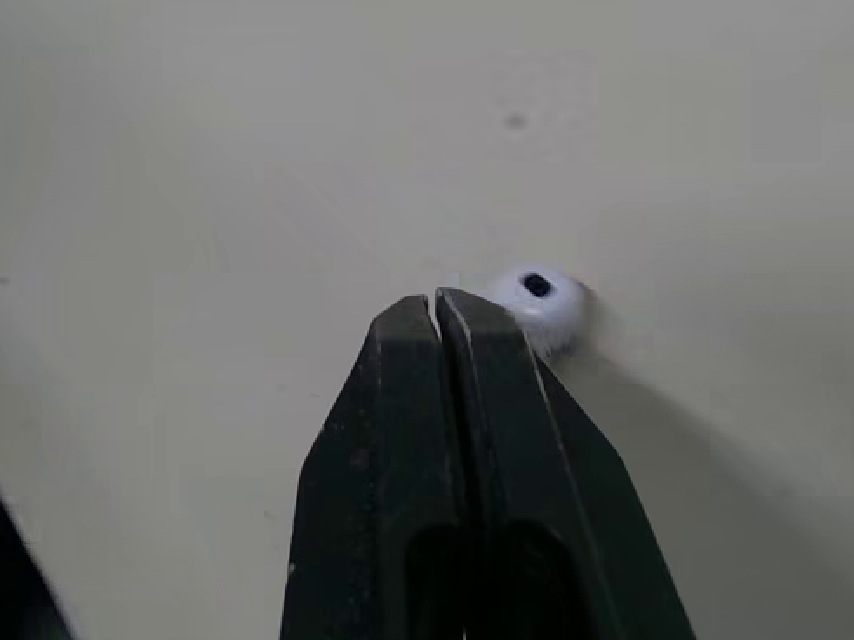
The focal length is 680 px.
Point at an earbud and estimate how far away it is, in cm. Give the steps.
Location: (538, 303)
Endpoints: (513, 268), (579, 339)
Apparent span = √((579 − 513)² + (339 − 268)²) = 97 px
Physical span ≈ 1.6 cm
Depth = focal length × physical span ÷ apparent span = 680 × 1.6 ÷ 97 = 11.2 cm
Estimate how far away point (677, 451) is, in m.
0.100
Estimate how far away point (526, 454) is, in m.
0.063
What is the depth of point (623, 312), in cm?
11.0
